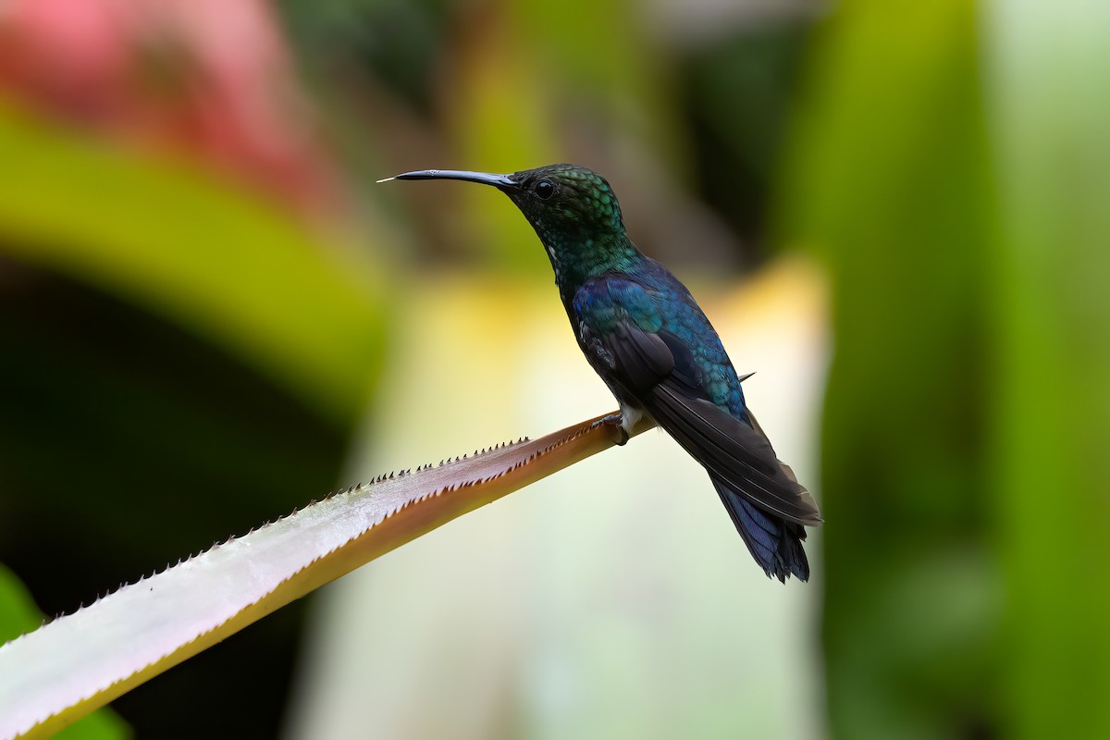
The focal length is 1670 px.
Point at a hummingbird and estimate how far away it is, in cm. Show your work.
Pixel: (659, 354)
Endpoints: (522, 171), (808, 577)
Size in the image = √((808 − 522)² + (577 − 171)²) = 497 px
True size ≈ 8.7 cm
Depth = focal length × true size / size in the image = 1670 × 8.7 / 497 = 29.2 cm
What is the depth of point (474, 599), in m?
0.40
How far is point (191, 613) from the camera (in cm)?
22.6
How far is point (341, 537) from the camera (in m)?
0.23
